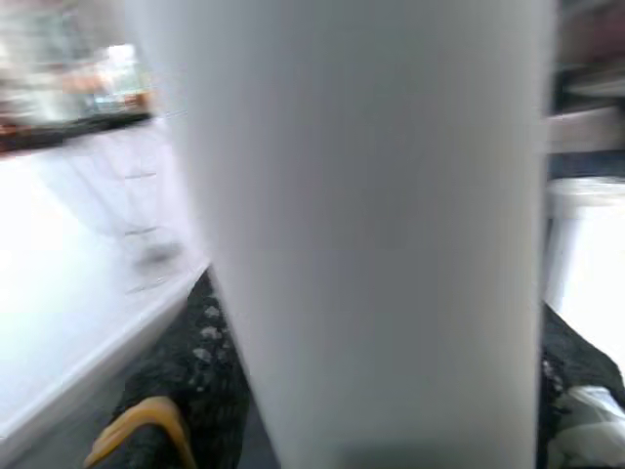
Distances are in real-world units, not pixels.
[INFO] est. distance pixel x=468, y=96 to pixel x=239, y=362: 0.05 m
[INFO] sensor-to-pixel x=231, y=186 distance: 0.05 m
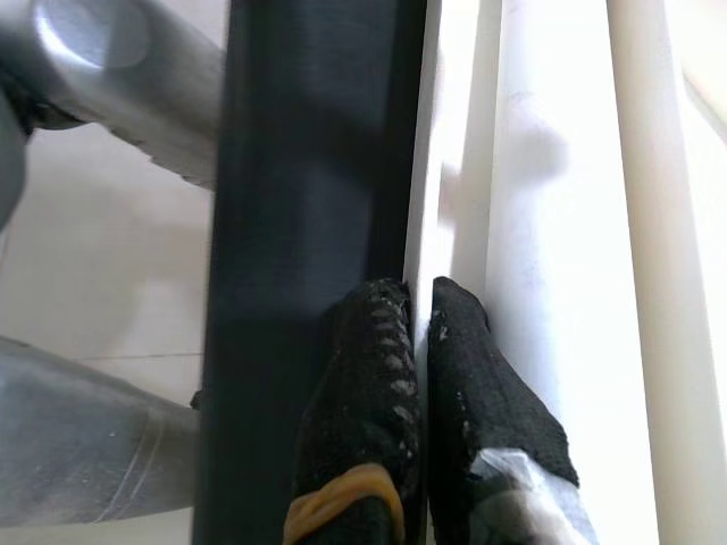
[INFO] est. distance pixel x=595, y=60 to pixel x=304, y=74: 0.08 m
[INFO] sensor-to-pixel x=585, y=336 distance: 0.09 m
